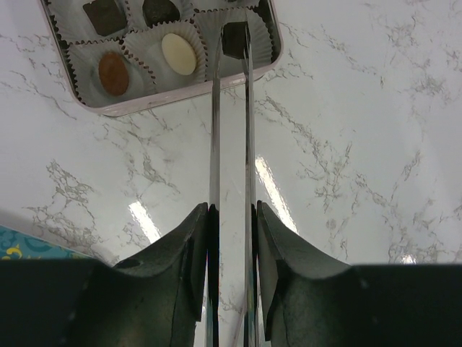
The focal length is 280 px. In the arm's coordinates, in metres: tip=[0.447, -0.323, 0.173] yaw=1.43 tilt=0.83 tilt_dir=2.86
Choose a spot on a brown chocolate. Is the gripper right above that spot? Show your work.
Brown chocolate: pixel (114, 79)
Going straight down, the gripper lands at: (212, 184)
Offset right in the picture ≈ -0.089 m
Offset up in the picture ≈ 0.101 m
Picture right, in the arm's axes = (cos(yaw), sin(yaw)) = (cos(1.43), sin(1.43)) = (0.140, 0.990)
Picture up, in the arm's axes = (-sin(yaw), cos(yaw)) = (-0.990, 0.140)
Move = offset right × picture right + offset up × picture up = -0.089 × (0.140, 0.990) + 0.101 × (-0.990, 0.140) = (-0.112, -0.074) m
Goal = tip + move = (0.447, -0.323) + (-0.112, -0.074) = (0.335, -0.397) m
Distance to move = √((-0.112)² + (-0.074)²) = 0.134 m
Lined up (within 0.02 m)? 0.134 ≥ 0.02, so no
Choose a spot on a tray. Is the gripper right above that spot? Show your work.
Tray: pixel (185, 93)
Going straight down, the gripper lands at: (212, 184)
Offset right in the picture ≈ -0.025 m
Offset up in the picture ≈ 0.086 m
Picture right, in the arm's axes = (cos(yaw), sin(yaw)) = (cos(1.43), sin(1.43)) = (0.140, 0.990)
Picture up, in the arm's axes = (-sin(yaw), cos(yaw)) = (-0.990, 0.140)
Move = offset right × picture right + offset up × picture up = -0.025 × (0.140, 0.990) + 0.086 × (-0.990, 0.140) = (-0.089, -0.013) m
Goal = tip + move = (0.447, -0.323) + (-0.089, -0.013) = (0.358, -0.336) m
Distance to move = √((-0.089)² + (-0.013)²) = 0.090 m
Lined up (within 0.02 m)? 0.090 ≥ 0.02, so no
